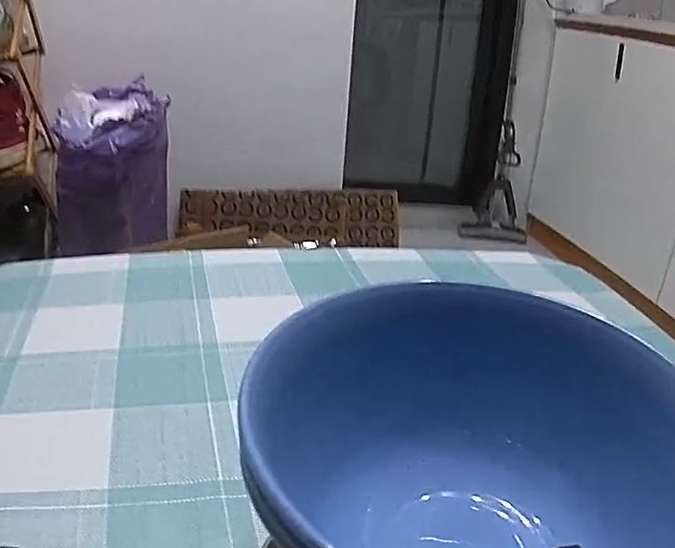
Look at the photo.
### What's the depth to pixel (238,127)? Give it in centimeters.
Approximately 123.6 centimeters.

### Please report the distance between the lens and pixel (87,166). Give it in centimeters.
Approximately 87.0 centimeters.

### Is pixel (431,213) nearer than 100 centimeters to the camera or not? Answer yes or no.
No.

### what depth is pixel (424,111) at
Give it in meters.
Approximately 2.042 meters.

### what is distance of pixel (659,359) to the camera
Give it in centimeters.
Approximately 20.9 centimeters.

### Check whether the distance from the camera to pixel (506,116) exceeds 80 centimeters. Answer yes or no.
Yes.

